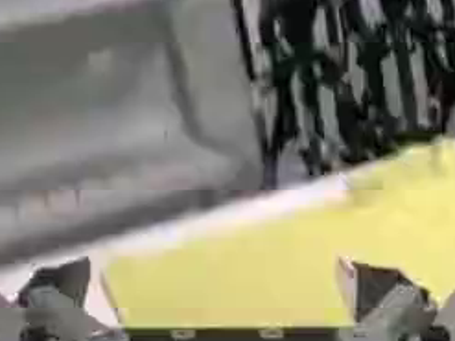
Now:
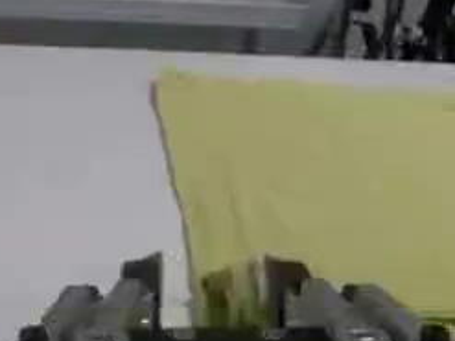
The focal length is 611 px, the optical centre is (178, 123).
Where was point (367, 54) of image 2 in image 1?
[308, 176]
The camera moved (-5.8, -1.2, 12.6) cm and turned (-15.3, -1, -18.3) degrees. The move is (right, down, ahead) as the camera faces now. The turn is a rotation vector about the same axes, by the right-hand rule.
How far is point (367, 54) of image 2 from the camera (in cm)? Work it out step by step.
Match in image 1: (308, 176)
Lens distortion: small
With the camera's turn undone = (308, 176) rotated by (15.3, 1, 18.3) degrees = (322, 55)
Disparity in x = 322 − 367 = -45 px
Pixels from centre = 322 − 178 = 144 px
Depth = (focal length × move right − pixels from centre × move ahead) ÷ disparity = (611 × (-5.8) − 144 × 12.6) ÷ (-45) = (-3543.8 − 1814.4) ÷ (-45) = -5358.2 ÷ (-45) = 119.1 cm
